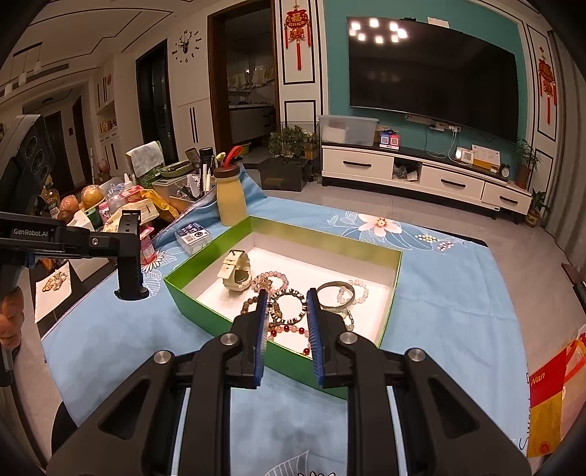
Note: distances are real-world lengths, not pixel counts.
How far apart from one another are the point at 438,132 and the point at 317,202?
1309 mm

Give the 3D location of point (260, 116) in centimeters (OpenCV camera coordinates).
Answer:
(-49.5, -205.4, 339.0)

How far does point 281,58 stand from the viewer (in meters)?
1.681

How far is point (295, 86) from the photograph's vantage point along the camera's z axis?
181.0 centimetres

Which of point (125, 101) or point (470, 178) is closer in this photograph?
point (470, 178)

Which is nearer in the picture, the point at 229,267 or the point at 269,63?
the point at 229,267

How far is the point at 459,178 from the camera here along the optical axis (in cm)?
138.8

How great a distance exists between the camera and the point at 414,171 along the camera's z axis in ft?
5.368

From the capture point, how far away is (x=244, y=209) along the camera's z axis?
539 mm

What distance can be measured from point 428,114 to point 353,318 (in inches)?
77.76

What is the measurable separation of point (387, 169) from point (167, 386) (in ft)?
6.186

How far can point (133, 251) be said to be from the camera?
0.147 meters

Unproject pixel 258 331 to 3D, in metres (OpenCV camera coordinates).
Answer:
(-0.013, 0.039, 0.087)

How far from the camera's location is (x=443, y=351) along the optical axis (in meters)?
0.224

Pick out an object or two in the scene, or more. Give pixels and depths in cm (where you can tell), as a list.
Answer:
- cream watch [236, 273]
- green box [205, 311]: 23.8 cm
- TV stand [421, 172]: 153.1 cm
- black-and-white bracelet [289, 306]
- silver bangle [335, 293]

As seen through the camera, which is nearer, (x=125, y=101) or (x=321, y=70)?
(x=321, y=70)

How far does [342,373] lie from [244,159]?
10.569ft

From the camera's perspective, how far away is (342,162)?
176.0 cm
